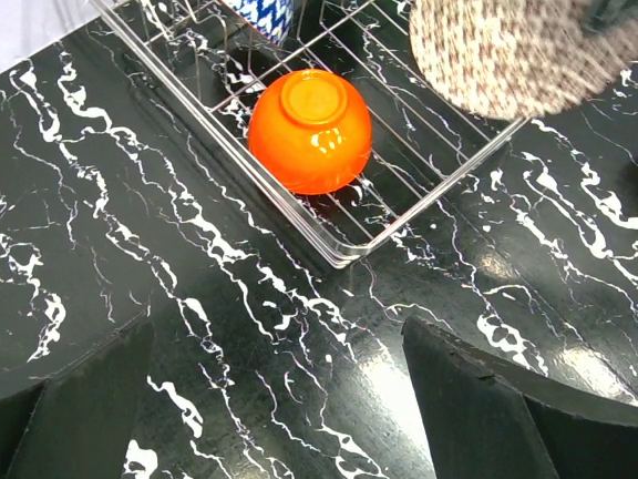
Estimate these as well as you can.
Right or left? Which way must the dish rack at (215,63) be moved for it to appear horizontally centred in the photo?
right

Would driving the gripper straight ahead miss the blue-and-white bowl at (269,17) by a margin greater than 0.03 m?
no

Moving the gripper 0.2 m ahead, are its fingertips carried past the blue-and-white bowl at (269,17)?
no

